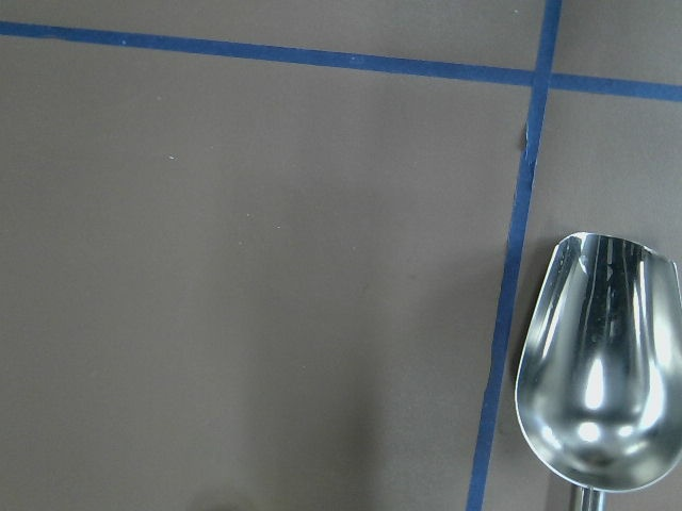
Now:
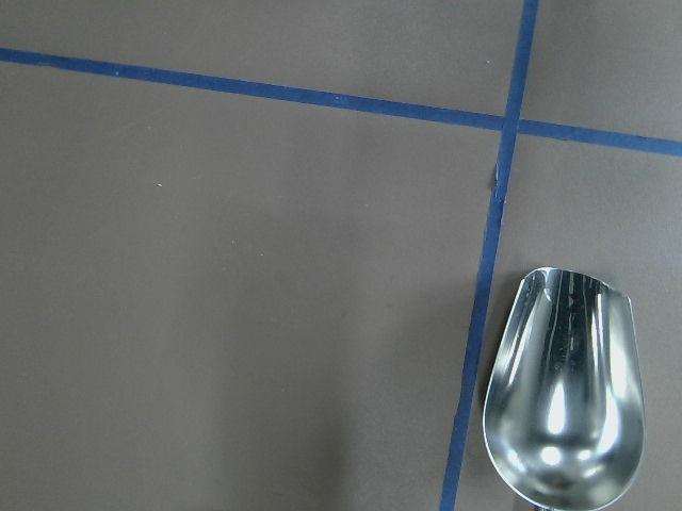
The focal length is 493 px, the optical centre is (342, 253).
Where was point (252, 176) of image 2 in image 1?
[266, 145]
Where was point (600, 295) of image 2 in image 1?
[642, 262]
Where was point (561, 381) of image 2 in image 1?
[599, 354]
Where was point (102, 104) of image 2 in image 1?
[111, 76]
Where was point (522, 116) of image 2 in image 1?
[554, 70]
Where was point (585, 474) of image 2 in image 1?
[627, 450]
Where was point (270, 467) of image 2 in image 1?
[293, 445]
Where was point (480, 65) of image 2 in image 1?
[507, 15]
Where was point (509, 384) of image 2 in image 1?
[543, 358]
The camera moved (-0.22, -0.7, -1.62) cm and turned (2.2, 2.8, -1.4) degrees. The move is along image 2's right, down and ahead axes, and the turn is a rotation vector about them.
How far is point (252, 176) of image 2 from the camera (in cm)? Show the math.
Same point in image 1: (266, 145)
Lens distortion: small
With the camera's turn undone = (266, 145) rotated by (-2.2, -2.8, 1.4) degrees = (244, 162)
Disparity in y = 162 - 176 = -14 px
Pixels from centre = 162 - 253 = -91 px
Depth = (focal length * move down - pixels from centre * move ahead) / disparity = (493 * (-0.7) - (-91) * (-1.62)) / (-14) = (-345.1 - 147.42) / (-14) = -492.52 / (-14) = 35.2 cm
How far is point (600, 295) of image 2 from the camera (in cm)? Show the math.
Same point in image 1: (642, 262)
Lens distortion: small
With the camera's turn undone = (642, 262) rotated by (-2.2, -2.8, 1.4) degrees = (610, 287)
Disparity in x = 610 - 600 = 10 px
Pixels from centre = 610 - 342 = 268 px
Depth = (focal length * move right - pixels from centre * move ahead) / disparity = (493 * (-0.22) - 268 * (-1.62)) / 10 = (-108.46 - (-434.16)) / 10 = 325.7 / 10 = 32.6 cm
